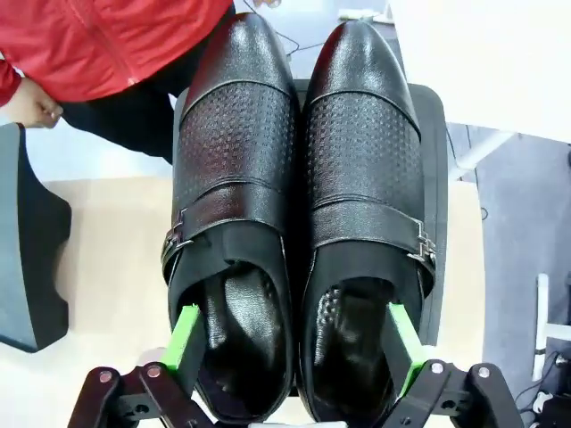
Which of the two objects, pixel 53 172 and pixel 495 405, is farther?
pixel 53 172

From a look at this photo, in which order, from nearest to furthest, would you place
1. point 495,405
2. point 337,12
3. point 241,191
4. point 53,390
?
point 495,405
point 241,191
point 53,390
point 337,12

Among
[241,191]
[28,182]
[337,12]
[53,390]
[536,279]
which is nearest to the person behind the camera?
[241,191]

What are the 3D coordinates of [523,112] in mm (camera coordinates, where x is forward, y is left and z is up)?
(327, -311, 141)

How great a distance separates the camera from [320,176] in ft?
0.523

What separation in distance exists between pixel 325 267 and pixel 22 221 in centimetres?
31.2

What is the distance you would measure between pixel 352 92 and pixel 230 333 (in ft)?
0.464

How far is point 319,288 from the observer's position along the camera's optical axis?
13.9 centimetres

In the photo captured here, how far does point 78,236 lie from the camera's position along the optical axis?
33.9 cm

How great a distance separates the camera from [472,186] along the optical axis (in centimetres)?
31.9

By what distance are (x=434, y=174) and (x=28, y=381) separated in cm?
55.2

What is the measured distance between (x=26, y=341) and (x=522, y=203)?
52.84 inches

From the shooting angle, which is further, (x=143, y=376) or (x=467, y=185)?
(x=467, y=185)

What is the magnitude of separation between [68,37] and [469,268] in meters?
0.537

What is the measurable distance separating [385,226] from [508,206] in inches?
42.75

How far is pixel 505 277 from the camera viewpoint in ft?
2.970

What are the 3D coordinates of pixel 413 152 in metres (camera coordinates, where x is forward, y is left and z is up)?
(0.166, -0.070, 0.037)

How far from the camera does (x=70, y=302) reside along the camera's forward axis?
0.324 metres

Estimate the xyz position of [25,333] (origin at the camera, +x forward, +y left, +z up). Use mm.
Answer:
(255, 287, -124)

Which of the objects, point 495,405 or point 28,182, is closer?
point 495,405

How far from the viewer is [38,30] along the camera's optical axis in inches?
9.81

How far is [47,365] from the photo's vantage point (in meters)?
0.312

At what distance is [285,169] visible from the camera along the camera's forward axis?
161mm
